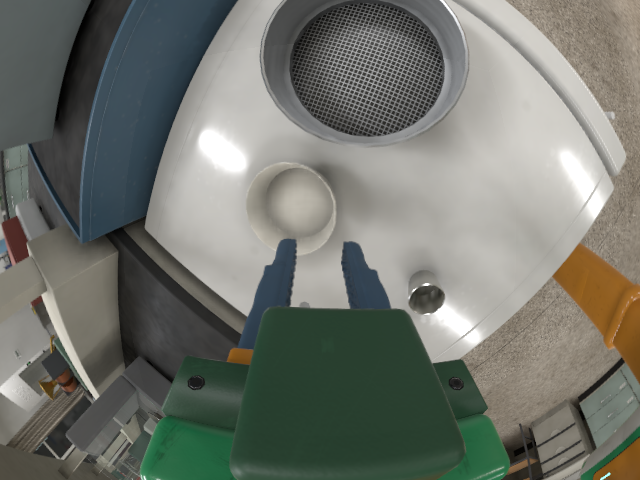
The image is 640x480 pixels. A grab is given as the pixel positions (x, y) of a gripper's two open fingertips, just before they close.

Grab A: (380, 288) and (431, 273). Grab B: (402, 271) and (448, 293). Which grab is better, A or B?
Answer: B

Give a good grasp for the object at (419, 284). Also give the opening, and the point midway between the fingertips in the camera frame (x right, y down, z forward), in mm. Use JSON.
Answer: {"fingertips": [[398, 292], [449, 279]], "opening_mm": 63, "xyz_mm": [122, 55, 274]}

